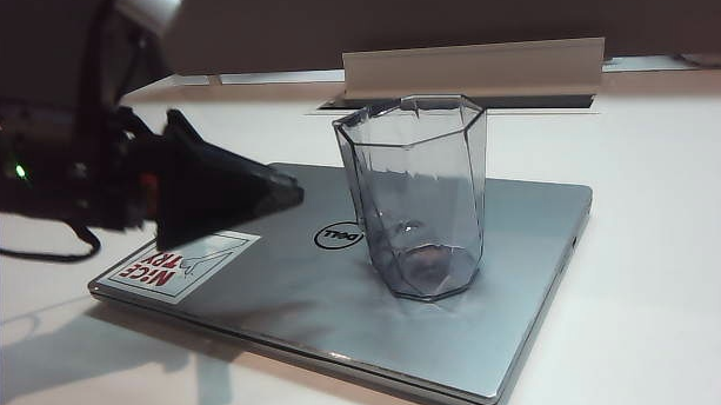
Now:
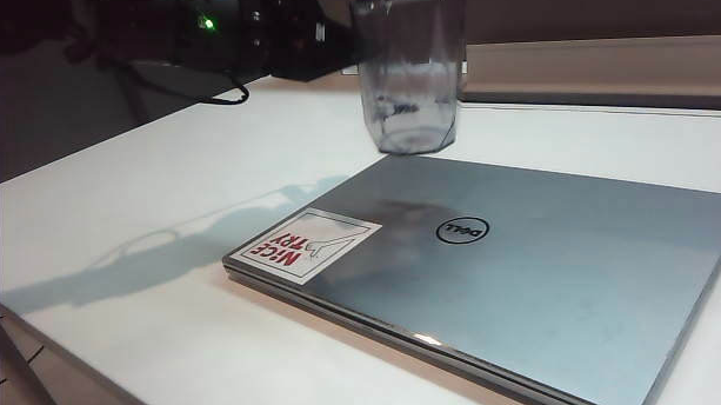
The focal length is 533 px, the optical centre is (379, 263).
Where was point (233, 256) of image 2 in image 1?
[100, 280]
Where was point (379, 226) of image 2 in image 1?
[257, 237]
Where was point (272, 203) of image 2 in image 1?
hidden
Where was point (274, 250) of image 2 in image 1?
[146, 270]
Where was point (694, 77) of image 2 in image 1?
[550, 78]
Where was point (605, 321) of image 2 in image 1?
[468, 311]
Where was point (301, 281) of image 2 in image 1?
[175, 301]
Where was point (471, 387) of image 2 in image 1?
[349, 389]
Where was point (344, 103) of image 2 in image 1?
[224, 114]
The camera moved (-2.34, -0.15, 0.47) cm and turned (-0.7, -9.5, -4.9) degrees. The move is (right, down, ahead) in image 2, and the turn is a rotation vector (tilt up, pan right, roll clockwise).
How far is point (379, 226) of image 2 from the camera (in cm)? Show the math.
In image 1: (257, 237)
Lens distortion: small
Corrected for the turn = (257, 237) rotated by (0.7, 9.5, 4.9) degrees = (350, 225)
Parallax in x = 350 - 379 = -29 px
Pixels from centre = 350 - 379 = -29 px
Depth = (focal length * move right - pixels from centre * move ahead) / parallax = (533 * (-2.34) - (-29) * 0.47) / (-29) = (-1247.22 - (-13.63)) / (-29) = -1233.59 / (-29) = 42.5 cm
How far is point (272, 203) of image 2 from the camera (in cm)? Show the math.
In image 1: hidden, so can't triangulate
Estimated depth ~ 56.3 cm
